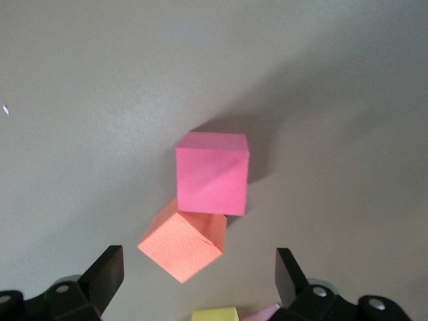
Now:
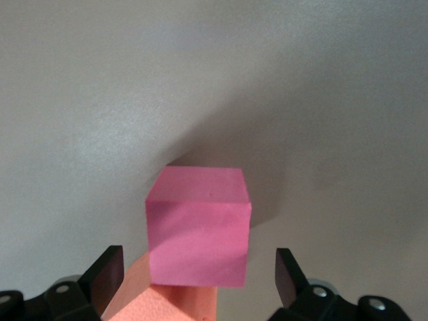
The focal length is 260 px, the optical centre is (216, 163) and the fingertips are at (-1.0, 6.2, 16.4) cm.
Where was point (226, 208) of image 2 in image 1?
[231, 155]
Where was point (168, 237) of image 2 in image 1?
[191, 175]
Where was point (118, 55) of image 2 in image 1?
[157, 48]
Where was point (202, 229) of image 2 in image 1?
[215, 170]
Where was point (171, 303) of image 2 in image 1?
[191, 225]
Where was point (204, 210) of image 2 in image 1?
[217, 156]
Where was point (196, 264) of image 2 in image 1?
[209, 196]
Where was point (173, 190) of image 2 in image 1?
[195, 144]
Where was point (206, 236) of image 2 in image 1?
[217, 175]
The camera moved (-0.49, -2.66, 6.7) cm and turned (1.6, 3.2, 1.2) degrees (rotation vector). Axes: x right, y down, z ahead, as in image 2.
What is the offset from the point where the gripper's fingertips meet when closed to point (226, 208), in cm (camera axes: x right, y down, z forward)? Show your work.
Same point in image 1: (231, 155)
Lens distortion: small
With the camera's turn undone = (231, 155) rotated by (-1.6, -3.2, -1.2) degrees = (216, 162)
Disparity in y = 162 - 208 = -46 px
Pixels from centre = 162 - 163 = -1 px
Depth = (focal length * move down - pixels from centre * move ahead) / disparity = (260 * (-2.66) - (-1) * 6.7) / (-46) = (-691.6 - (-6.7)) / (-46) = -684.9 / (-46) = 14.9 cm
Right of the camera = (x - centre x) * depth / focal length = (226 - 216) * 14.9 / 260 = 0.6 cm
Down from the camera = (y - centre y) * depth / focal length = (208 - 163) * 14.9 / 260 = 2.6 cm
From the fingertips = (right, down, depth) - fingertips = (0.6, 2.6, 14.9) - (-1.0, 6.2, 16.4) = (1.6, -3.6, -1.5) cm
Would the fingertips close on that exact spot? no
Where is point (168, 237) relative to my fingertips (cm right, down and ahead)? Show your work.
Same point in image 1: (191, 175)
Lens distortion: small
With the camera's turn undone = (191, 175) rotated by (-1.6, -3.2, -1.2) degrees = (177, 183)
Disparity in y = 183 - 237 = -54 px
Pixels from centre = 183 - 163 = 20 px
Depth = (focal length * move down - pixels from centre * move ahead) / disparity = (260 * (-2.66) - 20 * 6.7) / (-54) = (-691.6 - 134) / (-54) = -825.6 / (-54) = 15.3 cm
Right of the camera = (x - centre x) * depth / focal length = (168 - 216) * 15.3 / 260 = -2.8 cm
Down from the camera = (y - centre y) * depth / focal length = (237 - 163) * 15.3 / 260 = 4.4 cm
From the fingertips = (right, down, depth) - fingertips = (-2.8, 4.4, 15.3) - (-1.0, 6.2, 16.4) = (-1.8, -1.8, -1.1) cm
Would the fingertips close on that exact spot? no
